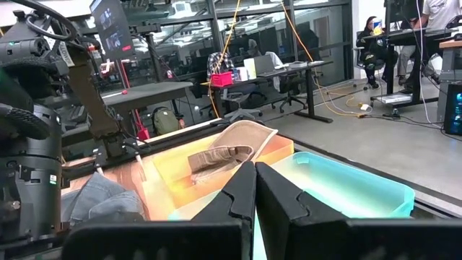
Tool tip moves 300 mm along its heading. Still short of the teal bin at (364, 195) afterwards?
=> no
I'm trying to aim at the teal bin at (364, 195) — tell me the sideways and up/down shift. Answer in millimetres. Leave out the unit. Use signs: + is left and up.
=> -174, -150
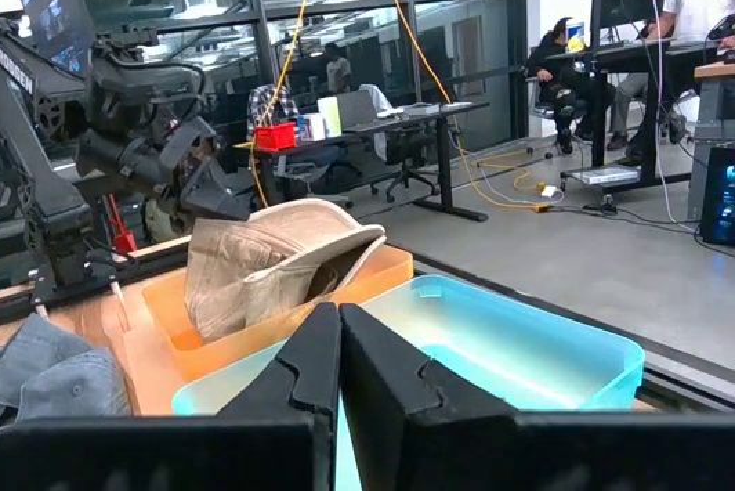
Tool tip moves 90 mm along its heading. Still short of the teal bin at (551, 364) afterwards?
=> yes
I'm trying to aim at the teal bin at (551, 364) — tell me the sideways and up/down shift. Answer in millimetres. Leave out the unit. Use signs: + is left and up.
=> -175, -147
